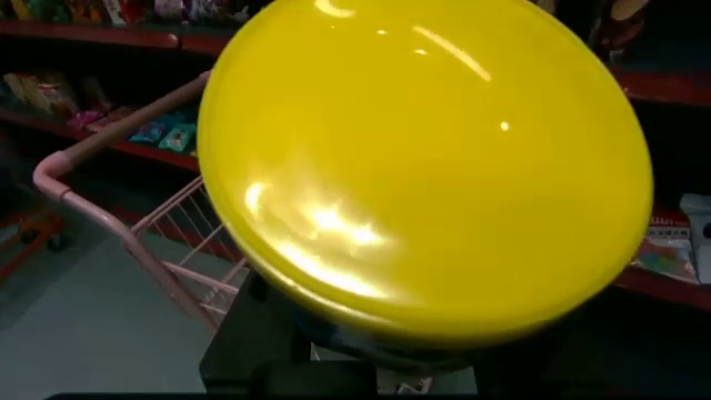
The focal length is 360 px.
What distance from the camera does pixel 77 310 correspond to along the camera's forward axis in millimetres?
1402

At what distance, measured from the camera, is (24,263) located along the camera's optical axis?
1558 mm

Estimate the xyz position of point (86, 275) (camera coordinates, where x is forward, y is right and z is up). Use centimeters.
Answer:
(150.4, -111.8, -27.9)

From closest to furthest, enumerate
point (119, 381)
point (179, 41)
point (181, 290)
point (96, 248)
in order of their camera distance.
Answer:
point (181, 290) < point (179, 41) < point (119, 381) < point (96, 248)

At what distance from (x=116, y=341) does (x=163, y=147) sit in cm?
73.1

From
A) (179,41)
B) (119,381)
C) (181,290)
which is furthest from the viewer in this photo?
(119,381)

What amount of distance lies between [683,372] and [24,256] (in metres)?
2.407

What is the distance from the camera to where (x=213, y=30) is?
91.0 centimetres

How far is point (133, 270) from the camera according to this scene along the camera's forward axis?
1.500 meters

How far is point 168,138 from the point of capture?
4.063 feet

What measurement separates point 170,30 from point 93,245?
1.135 meters

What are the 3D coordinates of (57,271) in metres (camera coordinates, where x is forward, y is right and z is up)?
(1.525, -1.255, -0.269)

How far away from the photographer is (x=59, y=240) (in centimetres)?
161.5

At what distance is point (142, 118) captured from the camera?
2.052 feet

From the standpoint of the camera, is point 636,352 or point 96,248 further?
point 96,248

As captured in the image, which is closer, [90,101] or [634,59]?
[634,59]

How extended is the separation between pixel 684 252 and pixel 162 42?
131.4 cm

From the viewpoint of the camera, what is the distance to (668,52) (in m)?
0.594

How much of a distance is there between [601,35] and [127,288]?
168.4 cm

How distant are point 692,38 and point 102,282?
191.8 cm

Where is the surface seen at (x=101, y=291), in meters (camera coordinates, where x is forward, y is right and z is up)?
(1.450, -1.015, -0.336)

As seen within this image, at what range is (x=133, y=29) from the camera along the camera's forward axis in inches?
38.09
